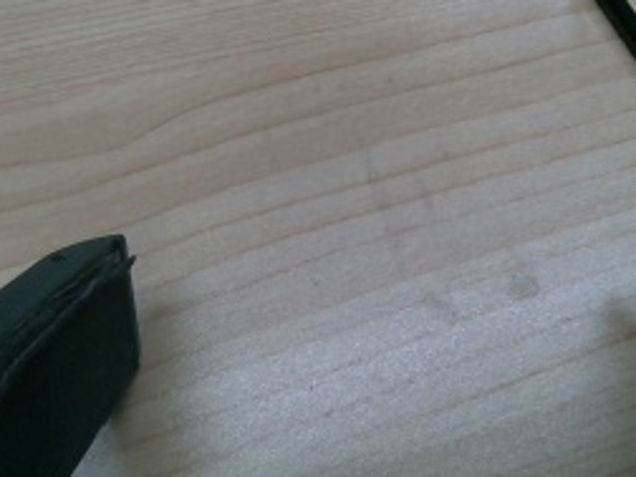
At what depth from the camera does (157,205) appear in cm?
11.4

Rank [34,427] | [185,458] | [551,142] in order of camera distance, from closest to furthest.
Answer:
[34,427] < [185,458] < [551,142]

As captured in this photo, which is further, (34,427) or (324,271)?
(324,271)

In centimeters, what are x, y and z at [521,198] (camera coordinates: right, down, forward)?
(4.2, -0.8, 11.0)

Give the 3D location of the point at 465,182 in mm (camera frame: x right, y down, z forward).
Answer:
(31, -12, 112)

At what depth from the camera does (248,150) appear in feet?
0.39

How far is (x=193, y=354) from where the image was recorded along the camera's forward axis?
0.10m

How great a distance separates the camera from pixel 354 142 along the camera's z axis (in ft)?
0.39

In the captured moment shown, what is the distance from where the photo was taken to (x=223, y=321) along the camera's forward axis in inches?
4.09

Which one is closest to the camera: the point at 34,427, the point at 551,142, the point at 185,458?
the point at 34,427

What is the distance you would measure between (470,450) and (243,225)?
0.06 metres

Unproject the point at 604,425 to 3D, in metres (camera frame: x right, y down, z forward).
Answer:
(0.049, 0.032, 0.093)

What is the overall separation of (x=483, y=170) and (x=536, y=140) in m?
0.01

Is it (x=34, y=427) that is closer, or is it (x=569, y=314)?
(x=34, y=427)

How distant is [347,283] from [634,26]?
91 millimetres

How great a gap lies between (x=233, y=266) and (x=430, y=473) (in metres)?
0.05

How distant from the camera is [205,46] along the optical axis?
0.13 metres

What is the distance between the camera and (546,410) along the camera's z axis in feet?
0.31

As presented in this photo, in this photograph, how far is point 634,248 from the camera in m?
0.10

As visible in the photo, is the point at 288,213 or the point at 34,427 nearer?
the point at 34,427

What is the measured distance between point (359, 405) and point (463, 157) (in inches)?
2.16

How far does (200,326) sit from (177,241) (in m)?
0.02

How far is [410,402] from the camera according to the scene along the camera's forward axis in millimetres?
96
